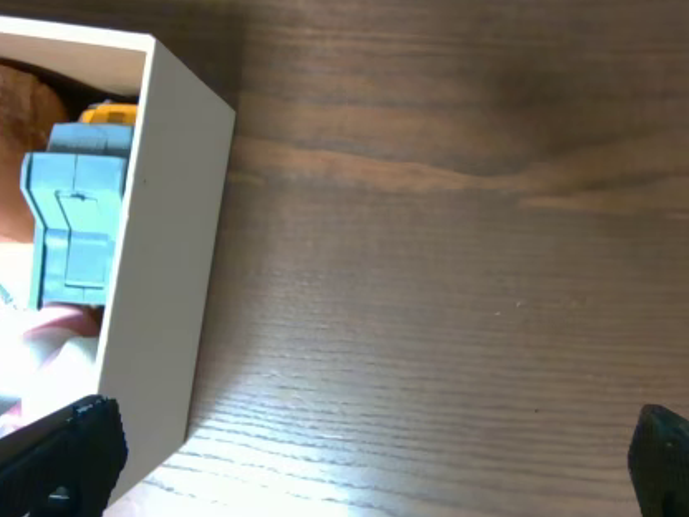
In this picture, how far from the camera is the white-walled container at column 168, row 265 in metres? 0.240
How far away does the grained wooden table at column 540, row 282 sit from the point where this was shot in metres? 0.280
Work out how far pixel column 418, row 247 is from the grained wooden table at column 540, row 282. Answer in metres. 0.067
